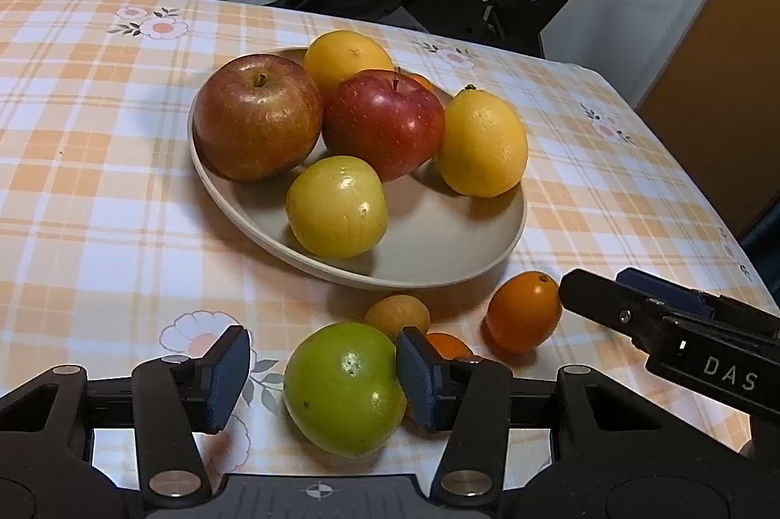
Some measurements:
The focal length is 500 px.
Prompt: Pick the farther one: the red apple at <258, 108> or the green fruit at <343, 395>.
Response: red apple

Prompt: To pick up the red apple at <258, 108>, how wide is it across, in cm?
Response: 6.2

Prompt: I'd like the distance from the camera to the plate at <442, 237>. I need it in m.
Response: 0.270

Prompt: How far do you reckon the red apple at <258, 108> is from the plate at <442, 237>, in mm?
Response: 124

